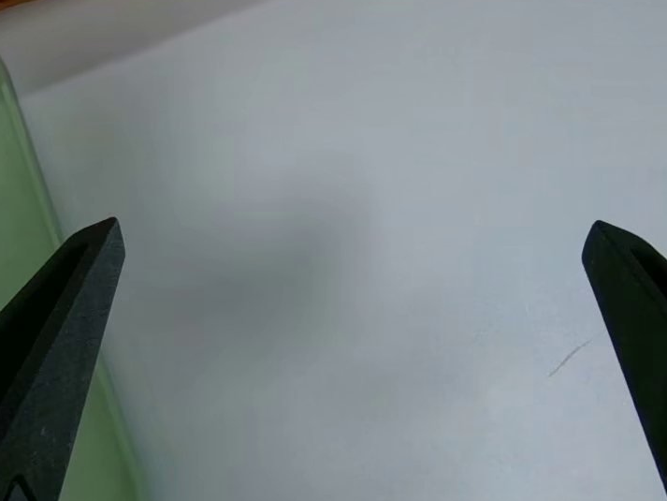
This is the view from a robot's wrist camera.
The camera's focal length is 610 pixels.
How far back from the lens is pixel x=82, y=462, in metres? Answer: Around 0.269 m.
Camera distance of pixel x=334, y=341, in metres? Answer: Around 0.275 m.
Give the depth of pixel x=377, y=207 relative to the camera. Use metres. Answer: Around 0.281 m.
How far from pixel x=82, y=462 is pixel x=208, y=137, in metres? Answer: Around 0.162 m.
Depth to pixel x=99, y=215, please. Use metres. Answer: Around 0.282 m.
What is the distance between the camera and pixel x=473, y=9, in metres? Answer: Around 0.291 m.
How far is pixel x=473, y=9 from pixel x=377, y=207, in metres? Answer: Around 0.104 m.
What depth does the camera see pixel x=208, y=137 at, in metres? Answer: Around 0.286 m.
